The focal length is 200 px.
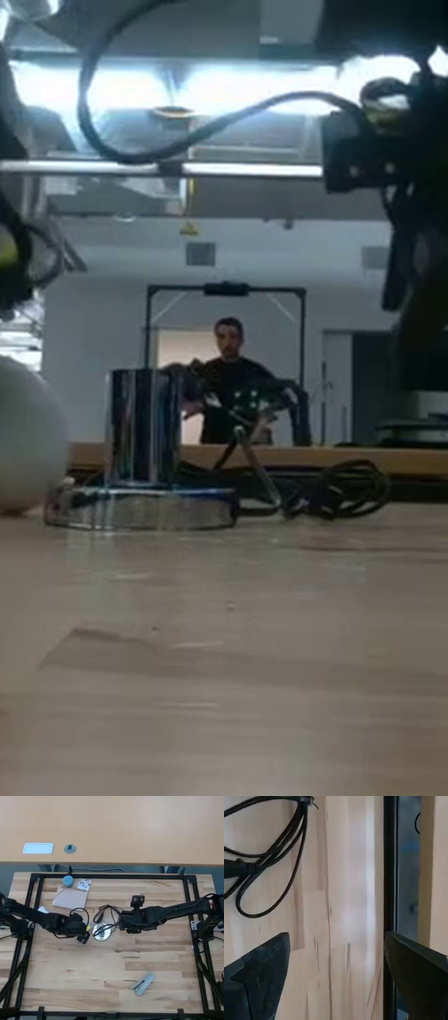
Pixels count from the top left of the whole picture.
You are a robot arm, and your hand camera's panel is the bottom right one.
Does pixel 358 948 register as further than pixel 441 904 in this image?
No

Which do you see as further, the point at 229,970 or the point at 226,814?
the point at 226,814

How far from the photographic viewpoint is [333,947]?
28.9cm

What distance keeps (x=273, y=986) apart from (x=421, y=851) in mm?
403

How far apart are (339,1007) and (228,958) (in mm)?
196

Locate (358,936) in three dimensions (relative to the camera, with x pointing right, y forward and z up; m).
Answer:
(0.036, 0.331, -0.047)

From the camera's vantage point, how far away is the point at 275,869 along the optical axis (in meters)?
0.213

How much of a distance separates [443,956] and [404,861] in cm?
33.4

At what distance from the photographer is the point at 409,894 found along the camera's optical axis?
40.3 cm

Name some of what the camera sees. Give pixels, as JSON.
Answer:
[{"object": "black cord", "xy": [245, 858]}]

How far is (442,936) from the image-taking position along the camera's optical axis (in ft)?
1.552

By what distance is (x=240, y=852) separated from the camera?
0.183m

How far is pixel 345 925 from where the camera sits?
304 mm

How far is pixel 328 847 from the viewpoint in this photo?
267mm

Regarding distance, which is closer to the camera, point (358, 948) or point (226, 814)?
point (226, 814)

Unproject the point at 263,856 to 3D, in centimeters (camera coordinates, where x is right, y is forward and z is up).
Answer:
(-7.4, 19.9, 5.2)

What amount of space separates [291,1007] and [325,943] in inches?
3.55

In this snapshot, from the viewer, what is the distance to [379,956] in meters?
0.381
